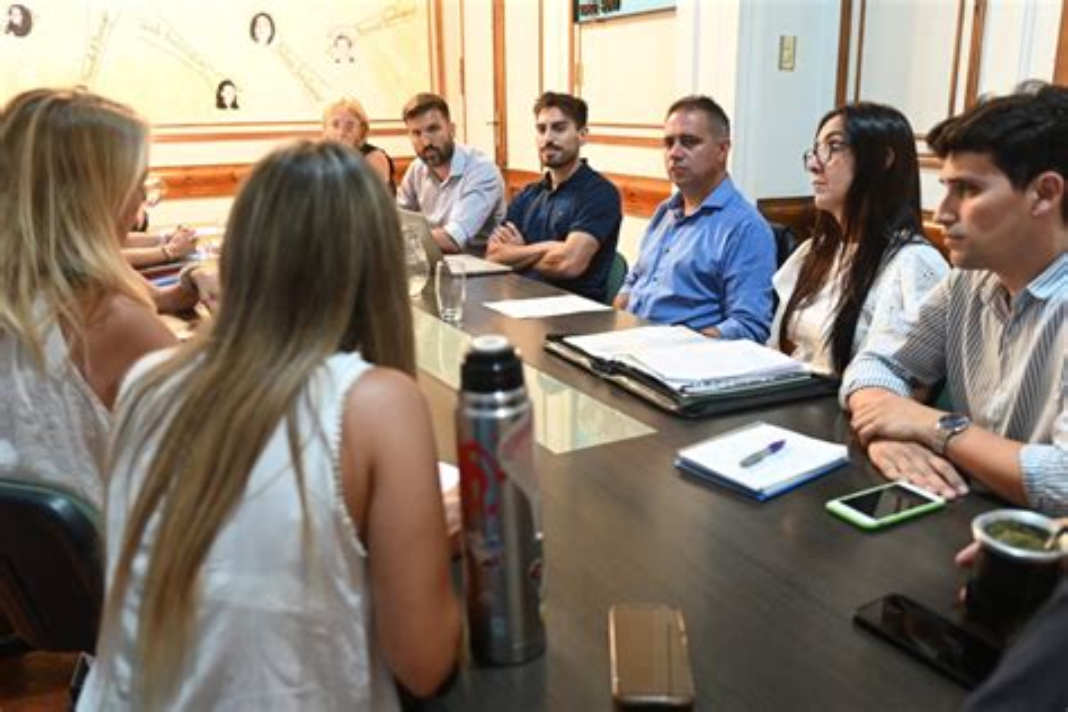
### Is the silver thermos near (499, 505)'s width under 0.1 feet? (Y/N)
N

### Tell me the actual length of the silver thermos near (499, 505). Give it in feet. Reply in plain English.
1.0 feet end to end.

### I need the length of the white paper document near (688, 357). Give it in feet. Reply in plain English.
Around 1.2 feet, longest side.

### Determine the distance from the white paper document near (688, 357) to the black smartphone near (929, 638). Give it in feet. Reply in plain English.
Straight line: 2.5 feet.

